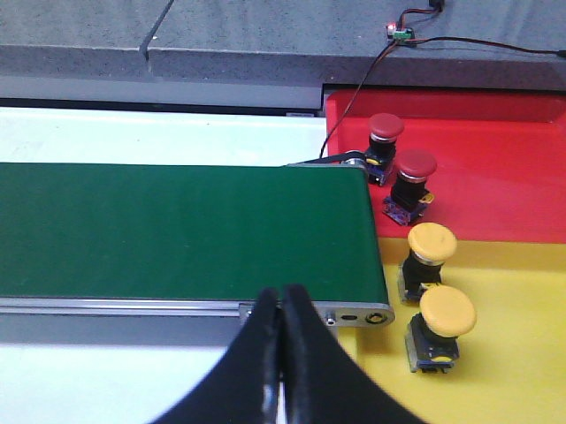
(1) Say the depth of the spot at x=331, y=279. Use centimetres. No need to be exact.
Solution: 33 centimetres
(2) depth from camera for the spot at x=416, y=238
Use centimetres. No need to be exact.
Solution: 35 centimetres
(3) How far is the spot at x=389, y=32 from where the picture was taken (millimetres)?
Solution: 546 millimetres
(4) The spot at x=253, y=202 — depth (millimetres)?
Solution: 388 millimetres
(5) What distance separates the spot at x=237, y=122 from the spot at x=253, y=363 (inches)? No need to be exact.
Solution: 21 inches
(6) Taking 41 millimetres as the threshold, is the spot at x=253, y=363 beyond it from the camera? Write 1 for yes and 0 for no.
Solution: 1
